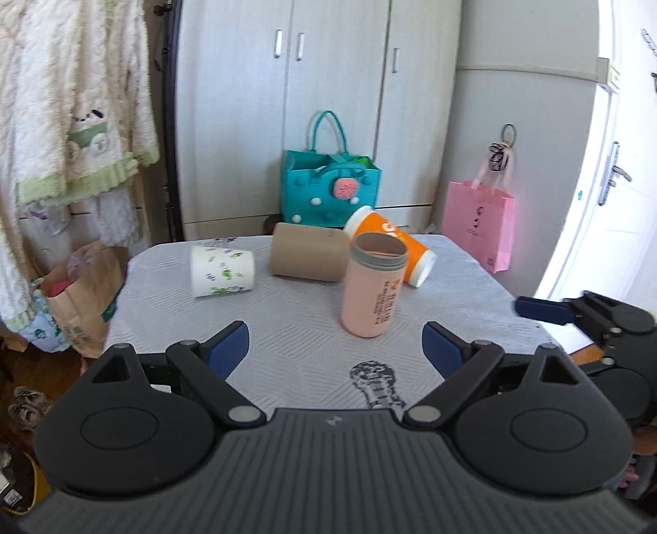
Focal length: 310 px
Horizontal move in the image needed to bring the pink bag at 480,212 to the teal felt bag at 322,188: left.
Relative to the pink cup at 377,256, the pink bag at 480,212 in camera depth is farther.
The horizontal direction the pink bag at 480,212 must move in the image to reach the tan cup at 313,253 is left.
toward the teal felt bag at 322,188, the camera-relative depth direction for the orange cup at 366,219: farther
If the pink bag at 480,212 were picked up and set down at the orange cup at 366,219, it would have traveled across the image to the left.
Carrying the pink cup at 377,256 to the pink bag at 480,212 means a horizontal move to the right in the frame.
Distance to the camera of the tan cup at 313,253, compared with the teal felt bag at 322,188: closer.
